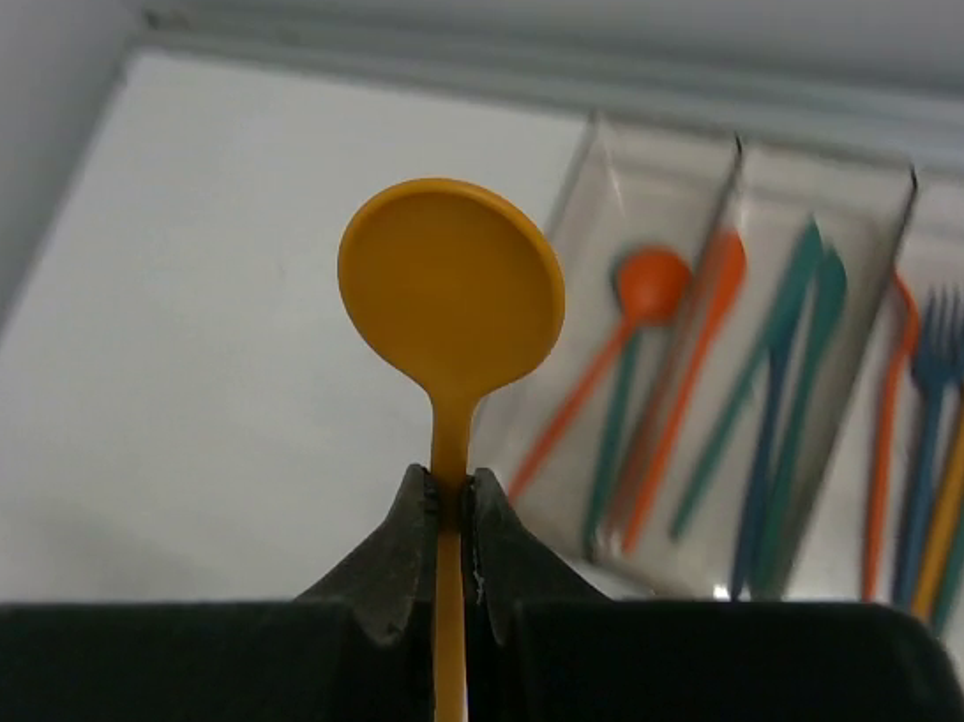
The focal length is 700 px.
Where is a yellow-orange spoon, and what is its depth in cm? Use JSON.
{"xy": [449, 279], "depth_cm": 12.2}
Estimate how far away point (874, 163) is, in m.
0.377
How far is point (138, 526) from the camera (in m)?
0.461
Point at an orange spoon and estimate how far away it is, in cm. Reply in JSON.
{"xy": [654, 276], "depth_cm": 37.8}
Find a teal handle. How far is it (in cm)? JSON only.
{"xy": [625, 368], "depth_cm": 38.7}
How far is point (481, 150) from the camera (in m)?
0.454
